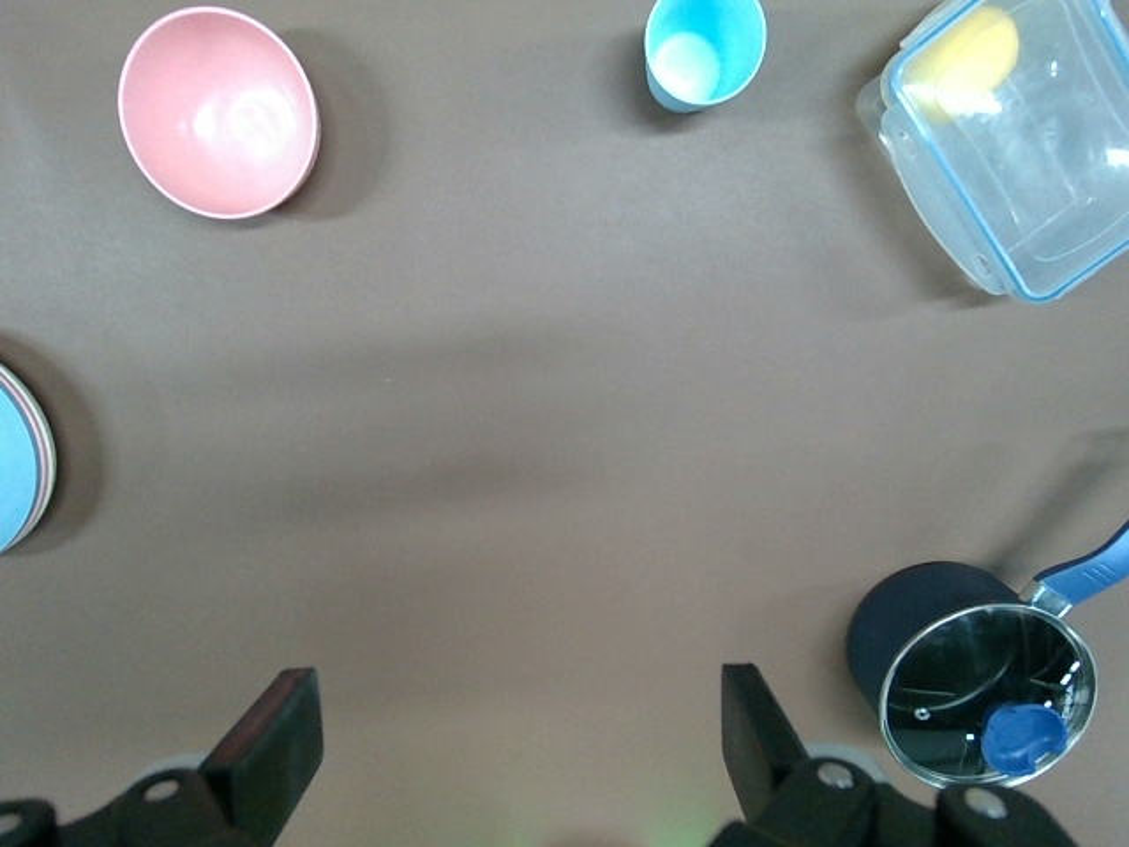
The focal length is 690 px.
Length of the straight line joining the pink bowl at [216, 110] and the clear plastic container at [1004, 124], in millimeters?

Close to 564 millimetres.

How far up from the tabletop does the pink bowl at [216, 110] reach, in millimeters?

Its top is 46 millimetres up.

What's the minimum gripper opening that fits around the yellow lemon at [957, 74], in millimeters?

Just about 82 millimetres.

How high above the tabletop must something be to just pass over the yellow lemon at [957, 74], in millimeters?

Its top is 57 millimetres up.

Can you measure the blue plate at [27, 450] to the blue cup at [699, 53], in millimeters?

About 619 millimetres, straight-line.

